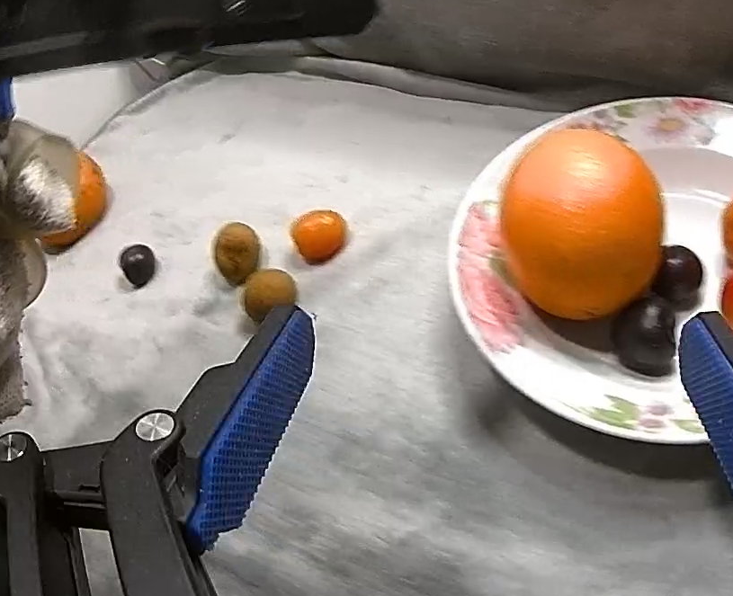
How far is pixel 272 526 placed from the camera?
0.194 meters

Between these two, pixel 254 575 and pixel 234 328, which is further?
pixel 234 328

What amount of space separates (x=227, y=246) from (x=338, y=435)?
11.7 centimetres

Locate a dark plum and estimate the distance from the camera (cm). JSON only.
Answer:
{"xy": [138, 264], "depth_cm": 30.8}

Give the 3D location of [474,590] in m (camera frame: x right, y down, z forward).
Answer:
(0.028, 0.095, 0.159)

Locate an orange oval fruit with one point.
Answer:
[80,199]

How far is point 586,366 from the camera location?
0.184 m

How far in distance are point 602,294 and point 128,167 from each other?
374 mm

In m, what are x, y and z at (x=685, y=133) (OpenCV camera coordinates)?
(0.151, -0.075, 0.224)

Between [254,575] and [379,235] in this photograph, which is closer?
[254,575]

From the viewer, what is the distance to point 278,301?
254mm

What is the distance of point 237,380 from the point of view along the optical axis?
9.8cm

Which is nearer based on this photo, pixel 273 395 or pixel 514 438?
pixel 273 395

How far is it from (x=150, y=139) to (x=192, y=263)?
0.588ft

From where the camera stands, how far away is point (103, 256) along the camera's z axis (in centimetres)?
34.3

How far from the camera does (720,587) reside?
0.421ft

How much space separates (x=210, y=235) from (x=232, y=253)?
2.09 inches

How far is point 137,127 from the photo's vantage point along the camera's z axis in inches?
17.84

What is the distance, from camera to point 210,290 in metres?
0.291
